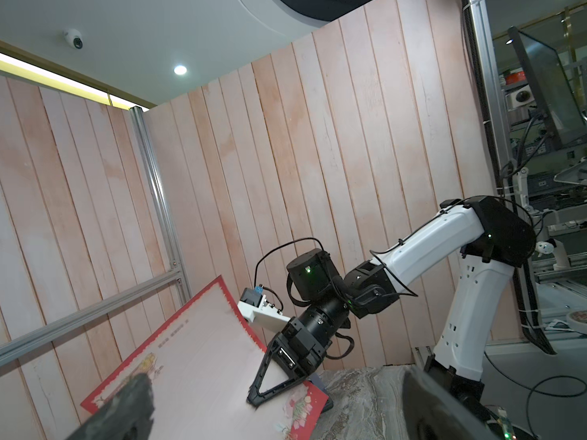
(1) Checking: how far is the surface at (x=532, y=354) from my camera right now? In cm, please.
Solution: About 65.3 centimeters.
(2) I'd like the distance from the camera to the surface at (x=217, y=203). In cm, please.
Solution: About 88.9 centimeters.
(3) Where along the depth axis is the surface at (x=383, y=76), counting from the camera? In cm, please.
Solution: About 73.3 centimeters.
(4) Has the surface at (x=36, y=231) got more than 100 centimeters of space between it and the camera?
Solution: No.
